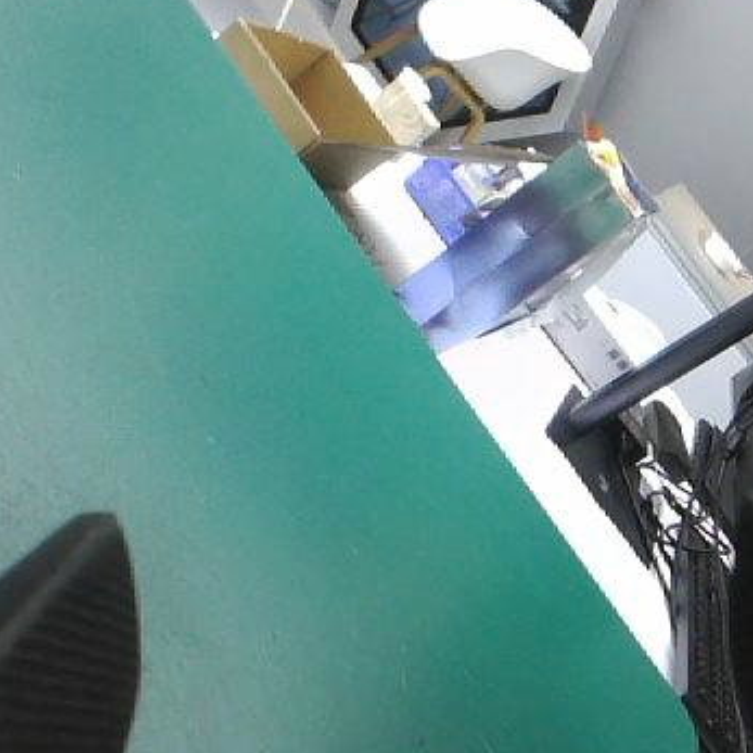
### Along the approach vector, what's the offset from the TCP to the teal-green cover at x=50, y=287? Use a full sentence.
The fingertips would draw even with the teal-green cover at x=50, y=287 after a forward move of 38.3 cm.

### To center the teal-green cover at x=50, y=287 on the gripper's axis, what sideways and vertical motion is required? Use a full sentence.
The alignment correction needed for the teal-green cover at x=50, y=287 in the tool frame is 17.5 cm left and 10.4 cm down.

